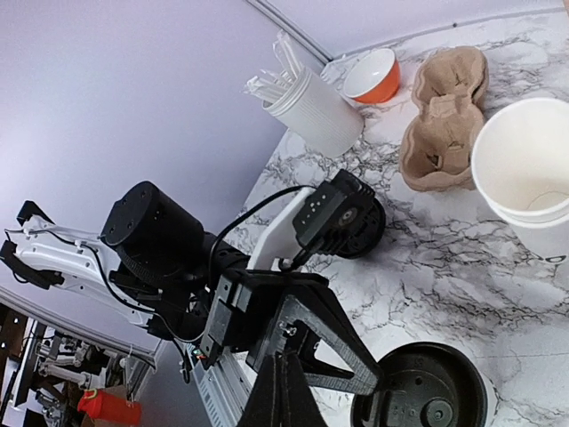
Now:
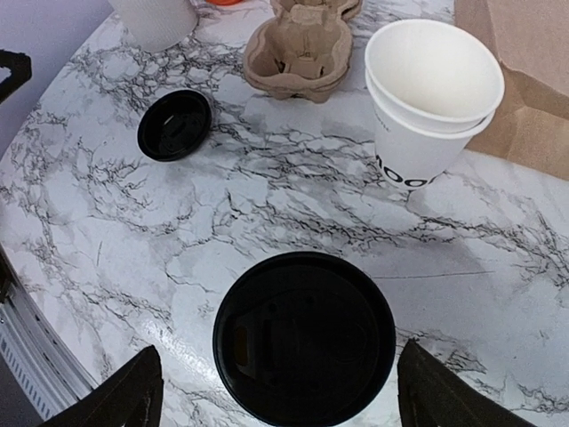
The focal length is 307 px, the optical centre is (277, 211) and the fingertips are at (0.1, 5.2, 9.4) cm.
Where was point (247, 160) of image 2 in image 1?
[417, 253]
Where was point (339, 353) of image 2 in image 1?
[431, 423]
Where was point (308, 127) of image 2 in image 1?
[465, 215]
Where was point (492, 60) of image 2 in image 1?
out of view
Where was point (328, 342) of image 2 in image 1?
[425, 413]
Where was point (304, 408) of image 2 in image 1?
out of view
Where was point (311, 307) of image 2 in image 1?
[418, 386]
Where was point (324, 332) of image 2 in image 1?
[423, 405]
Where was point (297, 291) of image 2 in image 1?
[411, 373]
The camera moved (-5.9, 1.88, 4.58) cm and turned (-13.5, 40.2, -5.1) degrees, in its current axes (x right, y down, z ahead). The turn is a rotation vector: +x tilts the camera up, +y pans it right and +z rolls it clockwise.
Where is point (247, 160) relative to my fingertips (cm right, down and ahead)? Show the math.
Match in image 1: (417, 253)
Lens distortion: too large to triangulate
Estimated depth: about 30.1 cm
Right of the camera = (x - centre x) * depth / focal length = (247 - 277) * 30.1 / 307 = -2.9 cm
Down from the camera = (y - centre y) * depth / focal length = (160 - 211) * 30.1 / 307 = -5.0 cm
Offset = (right, down, depth) - fingertips = (-2.9, -5.0, 30.1) - (0.1, 5.2, 9.4) = (-3.0, -10.2, 20.7) cm
Would closing now pinch that exact spot? no
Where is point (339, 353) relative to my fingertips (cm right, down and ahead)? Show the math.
Match in image 1: (431, 423)
Lens distortion: too large to triangulate
Estimated depth: about 11.9 cm
Right of the camera: about 2.6 cm
Down from the camera: about 6.0 cm
Offset = (right, down, depth) - fingertips = (2.6, 6.0, 11.9) - (0.1, 5.2, 9.4) = (2.5, 0.8, 2.5) cm
Would closing now pinch that exact spot? no
